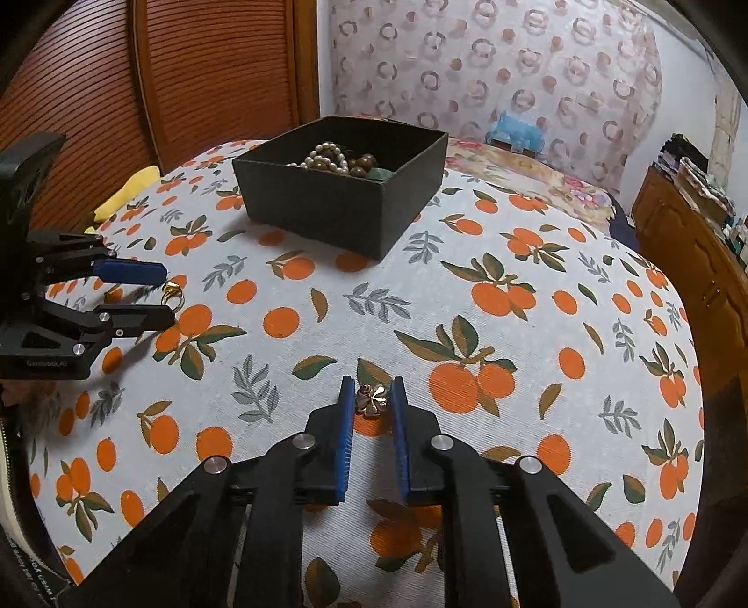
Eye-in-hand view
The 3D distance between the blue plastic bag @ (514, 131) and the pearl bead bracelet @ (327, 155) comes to one hundred eighty-seven centimetres.
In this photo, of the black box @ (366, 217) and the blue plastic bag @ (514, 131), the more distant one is the blue plastic bag.
